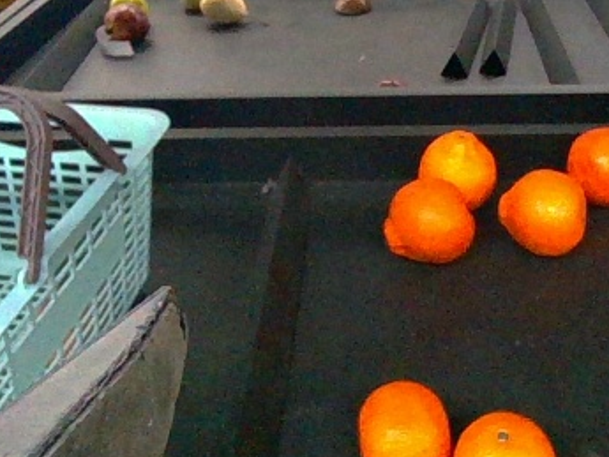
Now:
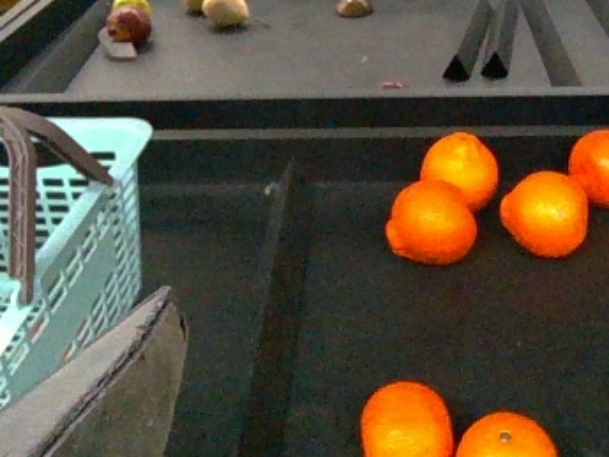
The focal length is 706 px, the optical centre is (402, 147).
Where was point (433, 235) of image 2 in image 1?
[431, 233]
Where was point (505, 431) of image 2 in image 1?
[503, 431]
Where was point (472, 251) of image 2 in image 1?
[470, 249]
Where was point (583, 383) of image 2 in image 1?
[581, 382]
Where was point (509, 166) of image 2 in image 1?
[507, 165]
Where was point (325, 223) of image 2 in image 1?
[323, 221]
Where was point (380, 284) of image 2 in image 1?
[378, 283]
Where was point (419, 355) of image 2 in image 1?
[417, 354]
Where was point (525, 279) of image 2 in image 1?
[523, 278]
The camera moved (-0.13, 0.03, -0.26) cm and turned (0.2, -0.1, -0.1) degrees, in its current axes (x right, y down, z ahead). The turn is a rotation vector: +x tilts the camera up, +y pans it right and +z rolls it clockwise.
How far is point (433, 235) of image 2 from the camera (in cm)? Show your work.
Match in image 1: (431, 233)
Lens distortion: small
Without the rotation = (431, 233) rotated by (-0.2, 0.1, 0.1) degrees = (432, 236)
Disparity in x = 432 - 433 = -1 px, too small to triangulate
Depth by eye ≈ 74.3 cm
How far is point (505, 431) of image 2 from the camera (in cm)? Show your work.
Match in image 1: (503, 431)
Lens distortion: small
Without the rotation = (503, 431) rotated by (-0.2, 0.1, 0.1) degrees = (504, 434)
Disparity in y = 434 - 431 = 3 px, too small to triangulate
Depth by eye ≈ 52.5 cm
